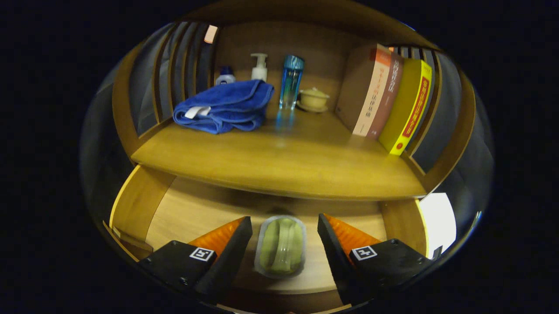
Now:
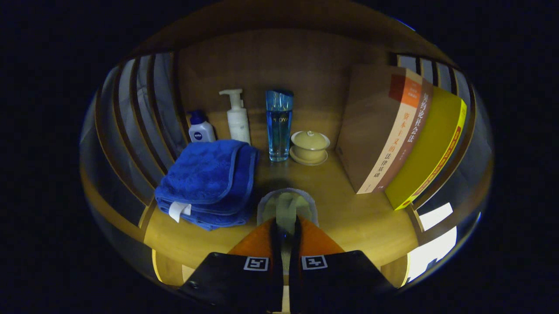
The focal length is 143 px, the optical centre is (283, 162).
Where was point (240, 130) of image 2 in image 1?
hidden
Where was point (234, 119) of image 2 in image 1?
[257, 73]
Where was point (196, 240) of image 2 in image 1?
[197, 142]
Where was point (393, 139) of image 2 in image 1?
[375, 85]
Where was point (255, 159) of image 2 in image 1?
[271, 92]
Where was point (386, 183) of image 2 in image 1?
[378, 130]
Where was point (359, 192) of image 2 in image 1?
[354, 132]
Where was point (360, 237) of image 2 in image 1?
[359, 156]
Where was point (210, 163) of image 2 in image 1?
[237, 86]
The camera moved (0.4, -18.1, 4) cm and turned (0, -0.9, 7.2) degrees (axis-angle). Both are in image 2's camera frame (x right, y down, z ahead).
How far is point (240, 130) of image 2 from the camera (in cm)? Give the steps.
In image 1: hidden, so can't triangulate
Depth by eye ≈ 33.8 cm
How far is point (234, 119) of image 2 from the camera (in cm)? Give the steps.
In image 1: (257, 73)
Lens distortion: too large to triangulate
Depth by eye ≈ 31.6 cm
